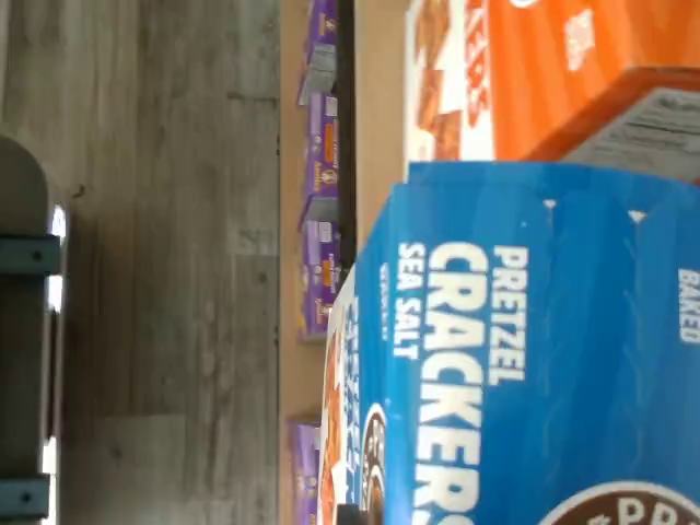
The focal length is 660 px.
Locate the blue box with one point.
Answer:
(514, 350)

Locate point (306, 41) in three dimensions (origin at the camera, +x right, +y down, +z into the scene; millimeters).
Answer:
(-73, -326, 926)

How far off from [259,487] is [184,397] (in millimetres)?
175

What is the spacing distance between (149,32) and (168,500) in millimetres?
735

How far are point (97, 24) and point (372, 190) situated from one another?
0.91m

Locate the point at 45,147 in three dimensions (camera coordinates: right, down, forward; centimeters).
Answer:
(-48.2, -19.5, 102.0)

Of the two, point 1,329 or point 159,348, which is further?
point 159,348

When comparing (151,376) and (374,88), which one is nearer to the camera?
(374,88)

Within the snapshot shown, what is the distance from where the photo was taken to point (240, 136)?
107.9 cm

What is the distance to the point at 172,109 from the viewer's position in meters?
1.07

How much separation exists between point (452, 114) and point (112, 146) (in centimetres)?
88.8

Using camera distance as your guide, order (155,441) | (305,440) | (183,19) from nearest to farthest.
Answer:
1. (305,440)
2. (155,441)
3. (183,19)

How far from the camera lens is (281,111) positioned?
3.401 ft

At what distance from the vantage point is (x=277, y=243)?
1.06m

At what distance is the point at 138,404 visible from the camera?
980 mm

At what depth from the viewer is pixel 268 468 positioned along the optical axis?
0.99 m

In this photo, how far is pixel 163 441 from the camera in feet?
3.21

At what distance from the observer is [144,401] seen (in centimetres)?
98.2
